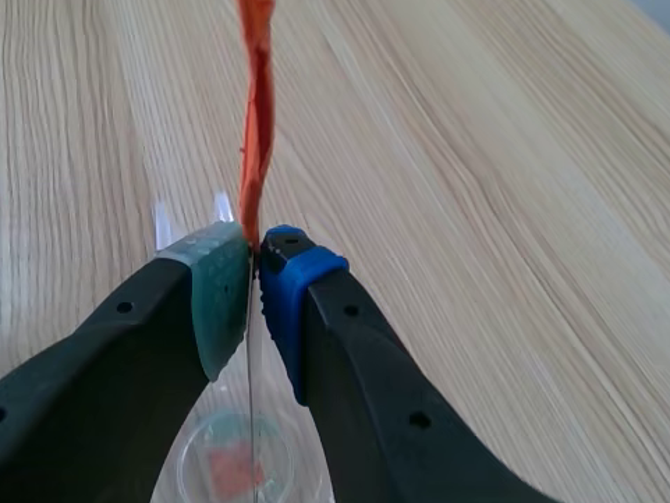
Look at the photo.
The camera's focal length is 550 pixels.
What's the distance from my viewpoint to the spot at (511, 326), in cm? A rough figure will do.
27 cm

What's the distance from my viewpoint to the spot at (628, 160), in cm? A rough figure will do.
34 cm

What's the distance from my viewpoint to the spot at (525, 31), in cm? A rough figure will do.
40 cm

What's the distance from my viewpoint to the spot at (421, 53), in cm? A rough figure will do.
38 cm

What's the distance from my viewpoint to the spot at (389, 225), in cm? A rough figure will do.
30 cm

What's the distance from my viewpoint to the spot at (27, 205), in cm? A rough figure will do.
28 cm

